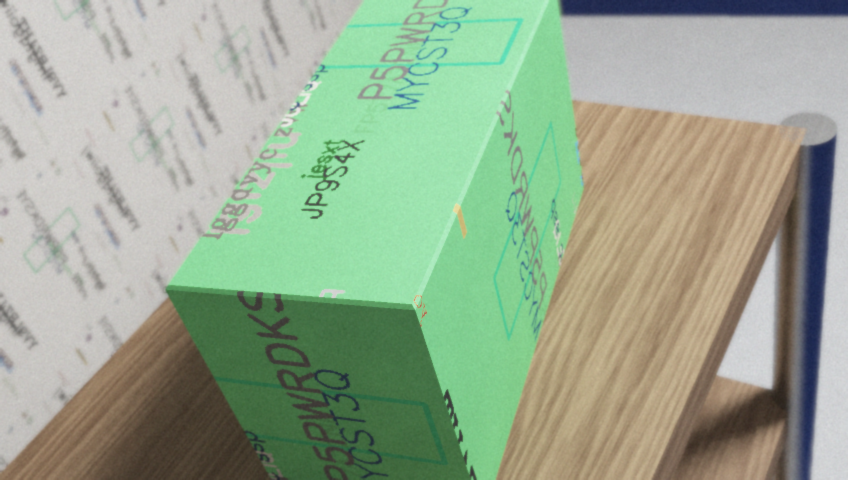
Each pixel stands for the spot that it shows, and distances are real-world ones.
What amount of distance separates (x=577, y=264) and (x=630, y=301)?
2.3cm

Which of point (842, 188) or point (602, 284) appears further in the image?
point (842, 188)

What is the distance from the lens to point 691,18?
1481 millimetres

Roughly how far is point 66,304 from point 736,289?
3.207ft

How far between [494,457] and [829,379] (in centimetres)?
79.5

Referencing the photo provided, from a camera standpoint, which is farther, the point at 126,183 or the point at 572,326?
the point at 126,183

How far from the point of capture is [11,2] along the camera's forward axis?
3.257 feet

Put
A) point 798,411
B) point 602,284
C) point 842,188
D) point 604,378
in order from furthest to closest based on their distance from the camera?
point 842,188 → point 798,411 → point 602,284 → point 604,378

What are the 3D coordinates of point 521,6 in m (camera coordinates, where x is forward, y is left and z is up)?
(0.264, -0.027, 0.065)

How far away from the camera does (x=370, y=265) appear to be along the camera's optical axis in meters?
0.196

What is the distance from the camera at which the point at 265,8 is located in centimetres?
139.1

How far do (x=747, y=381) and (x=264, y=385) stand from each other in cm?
82.1

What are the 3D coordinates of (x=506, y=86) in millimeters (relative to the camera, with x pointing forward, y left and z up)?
(235, -21, 38)

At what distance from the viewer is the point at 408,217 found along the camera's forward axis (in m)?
0.205

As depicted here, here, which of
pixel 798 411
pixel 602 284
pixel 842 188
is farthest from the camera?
pixel 842 188

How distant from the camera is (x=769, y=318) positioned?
1.004m

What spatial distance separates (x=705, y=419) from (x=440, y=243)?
253mm

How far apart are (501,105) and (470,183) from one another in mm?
29

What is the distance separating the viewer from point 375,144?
229 mm

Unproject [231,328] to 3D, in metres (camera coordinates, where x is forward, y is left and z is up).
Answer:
(0.209, 0.043, -0.020)

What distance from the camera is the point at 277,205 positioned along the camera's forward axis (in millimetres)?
219

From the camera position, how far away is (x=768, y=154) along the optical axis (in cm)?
31.0
